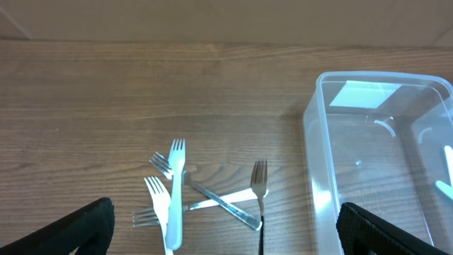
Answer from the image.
How far to the side of the end effector does the dark handle at <262, 231> lie?
A: 5.0 centimetres to the right
B: 5.0 centimetres to the left
-> A
Would you say the metal fork at <258, 183> is less than 50 centimetres from the gripper's fingertips?
A: Yes
B: No
-> A
How far must the end effector move forward until its tips are level with the dark handle at <262, 231>?
A: 15.5 centimetres
B: 32.4 centimetres
C: 7.4 centimetres
D: 3.6 centimetres
-> A
